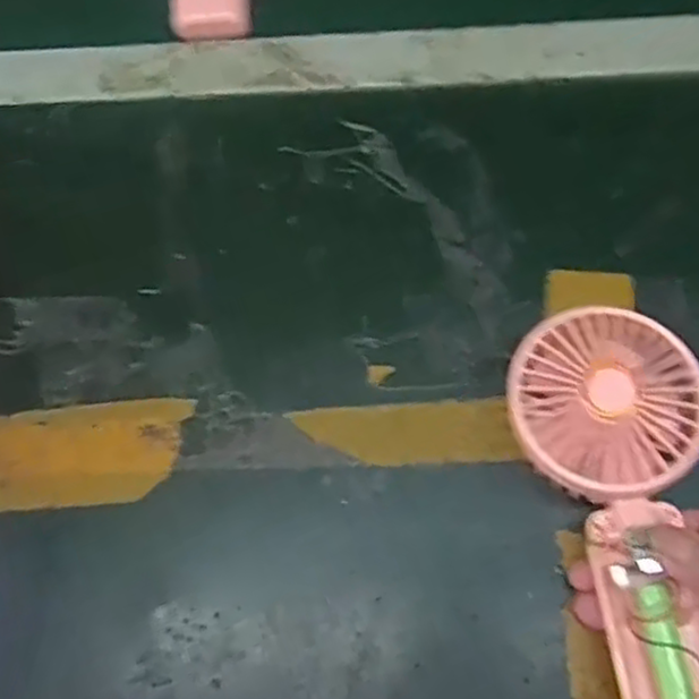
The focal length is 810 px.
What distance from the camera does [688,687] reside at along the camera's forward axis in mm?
341

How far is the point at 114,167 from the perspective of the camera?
1.561 ft

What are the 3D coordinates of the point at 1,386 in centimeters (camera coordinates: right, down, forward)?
(-17.9, 1.8, 43.9)

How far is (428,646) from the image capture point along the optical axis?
15.09 inches

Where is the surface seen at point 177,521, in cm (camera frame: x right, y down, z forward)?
(-8.2, 8.1, 40.8)

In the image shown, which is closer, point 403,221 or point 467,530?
point 467,530

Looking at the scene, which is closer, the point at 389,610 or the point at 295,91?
the point at 389,610

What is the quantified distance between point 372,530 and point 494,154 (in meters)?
0.220

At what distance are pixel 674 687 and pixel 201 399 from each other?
0.252m

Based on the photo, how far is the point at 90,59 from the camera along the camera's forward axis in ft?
1.656

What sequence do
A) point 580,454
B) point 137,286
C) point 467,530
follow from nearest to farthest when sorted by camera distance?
point 580,454, point 467,530, point 137,286

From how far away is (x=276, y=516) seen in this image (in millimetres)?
402

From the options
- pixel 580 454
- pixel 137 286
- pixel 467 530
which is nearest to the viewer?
pixel 580 454

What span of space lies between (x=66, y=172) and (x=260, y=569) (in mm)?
251

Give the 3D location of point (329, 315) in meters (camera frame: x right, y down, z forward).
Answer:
(-0.011, -0.019, 0.439)

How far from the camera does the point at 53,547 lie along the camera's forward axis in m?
0.409

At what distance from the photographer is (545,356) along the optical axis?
37.7cm

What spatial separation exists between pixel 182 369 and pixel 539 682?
226 mm

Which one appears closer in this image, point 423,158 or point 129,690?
point 129,690

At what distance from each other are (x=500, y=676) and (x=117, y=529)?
7.48 inches

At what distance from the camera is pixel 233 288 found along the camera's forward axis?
0.448 meters

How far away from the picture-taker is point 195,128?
47.8 centimetres

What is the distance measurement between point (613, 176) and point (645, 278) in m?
0.061
